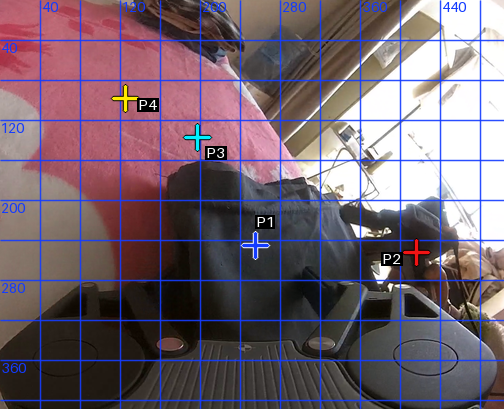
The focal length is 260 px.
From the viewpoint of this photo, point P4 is 207 mm away.
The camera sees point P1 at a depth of 130 mm.
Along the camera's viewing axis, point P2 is 251 mm out.
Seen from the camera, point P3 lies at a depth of 249 mm.
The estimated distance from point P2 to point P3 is 272 mm.
